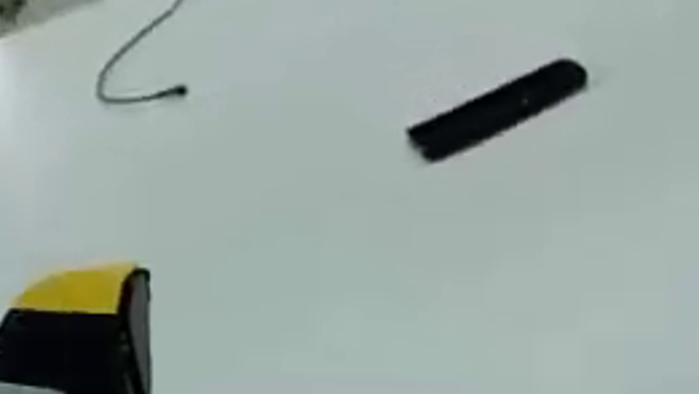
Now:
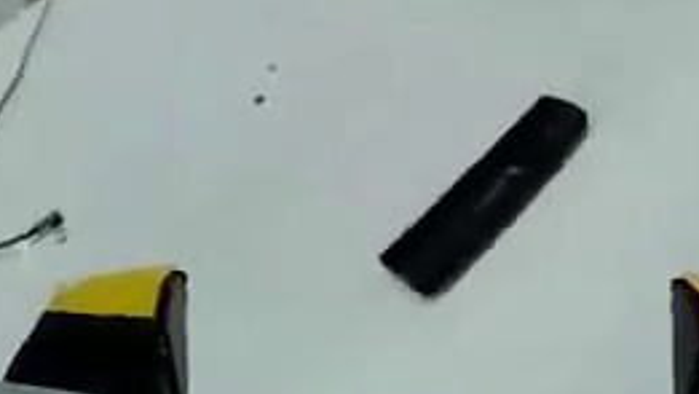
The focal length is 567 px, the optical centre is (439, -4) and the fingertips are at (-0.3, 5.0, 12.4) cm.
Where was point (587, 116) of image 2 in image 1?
[589, 75]
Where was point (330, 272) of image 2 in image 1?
[374, 166]
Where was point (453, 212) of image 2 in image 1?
[471, 114]
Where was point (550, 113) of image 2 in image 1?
[561, 68]
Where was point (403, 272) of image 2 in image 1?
[423, 143]
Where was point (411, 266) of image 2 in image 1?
[430, 140]
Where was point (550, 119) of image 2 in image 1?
[559, 71]
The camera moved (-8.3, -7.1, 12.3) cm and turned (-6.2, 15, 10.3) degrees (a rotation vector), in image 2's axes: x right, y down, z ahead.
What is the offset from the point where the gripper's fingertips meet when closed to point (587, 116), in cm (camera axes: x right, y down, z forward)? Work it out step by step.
Match in image 1: (589, 75)
Lens distortion: small
With the camera's turn undone = (589, 75) rotated by (6.2, -15, -10.3) degrees = (443, -2)
Shift in x = 443 - 587 = -144 px
Pixels from centre = 443 - 439 = 4 px
Depth = (focal length * move right - pixels from centre * move ahead) / shift = (567 * (-8.3) - 4 * 12.3) / (-144) = (-4706.1 - 49.2) / (-144) = -4755.3 / (-144) = 33.0 cm
Right of the camera ~ 9.0 cm
Down from the camera ~ 7.3 cm
Offset = (right, down, depth) - fingertips = (9.0, 7.3, 33.0) - (-0.3, 5.0, 12.4) = (9.3, 2.3, 20.6) cm
Would closing now pinch that exact spot? no
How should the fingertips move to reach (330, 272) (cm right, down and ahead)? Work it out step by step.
Match in image 1: (374, 166)
Lens distortion: too large to triangulate
Depth by eye ~ 28.9 cm
Right of the camera ~ -6.1 cm
Down from the camera ~ 15.5 cm
Offset = (right, down, depth) - fingertips = (-6.1, 15.5, 28.9) - (-0.3, 5.0, 12.4) = (-5.8, 10.5, 16.5) cm
Would closing now pinch that exact spot? no
